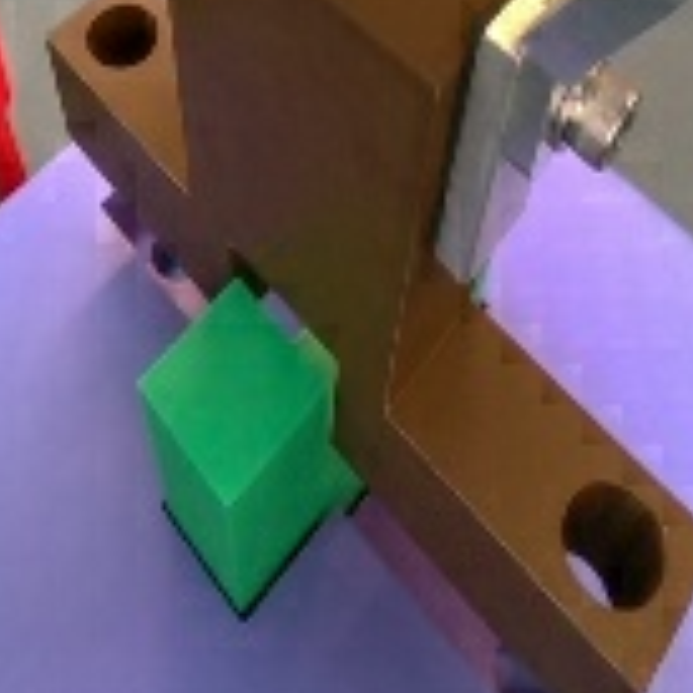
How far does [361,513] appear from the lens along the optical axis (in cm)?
24.1

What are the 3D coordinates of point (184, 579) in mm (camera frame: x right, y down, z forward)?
(-43, 46, 210)

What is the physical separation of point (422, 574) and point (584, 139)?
0.147 m

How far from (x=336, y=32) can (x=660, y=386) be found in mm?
160

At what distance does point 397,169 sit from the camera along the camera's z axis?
0.126 m

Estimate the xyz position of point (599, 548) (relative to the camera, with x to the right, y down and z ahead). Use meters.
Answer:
(0.057, 0.034, 0.189)

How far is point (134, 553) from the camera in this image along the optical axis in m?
0.212

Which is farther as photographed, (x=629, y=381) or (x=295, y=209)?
(x=629, y=381)

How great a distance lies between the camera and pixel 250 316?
7.06 inches

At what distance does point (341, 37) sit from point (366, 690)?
0.427ft

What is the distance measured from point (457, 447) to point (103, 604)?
9.9 cm

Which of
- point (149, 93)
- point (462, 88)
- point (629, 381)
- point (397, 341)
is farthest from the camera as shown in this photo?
point (629, 381)

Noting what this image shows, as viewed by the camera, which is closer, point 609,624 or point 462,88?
point 462,88

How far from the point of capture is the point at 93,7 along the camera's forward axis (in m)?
0.216

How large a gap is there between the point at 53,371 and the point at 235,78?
0.113 m

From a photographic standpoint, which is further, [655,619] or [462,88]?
[655,619]

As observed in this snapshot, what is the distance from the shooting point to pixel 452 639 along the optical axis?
23.0 centimetres

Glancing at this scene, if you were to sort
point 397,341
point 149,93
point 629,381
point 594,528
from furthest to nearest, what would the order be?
point 629,381, point 149,93, point 594,528, point 397,341

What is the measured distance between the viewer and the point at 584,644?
0.159 m

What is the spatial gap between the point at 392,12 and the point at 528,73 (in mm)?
22

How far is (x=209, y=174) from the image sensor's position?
177mm

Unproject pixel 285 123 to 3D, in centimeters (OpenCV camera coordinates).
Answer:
(-1.1, -3.1, 14.3)

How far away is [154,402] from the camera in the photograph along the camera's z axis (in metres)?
0.170
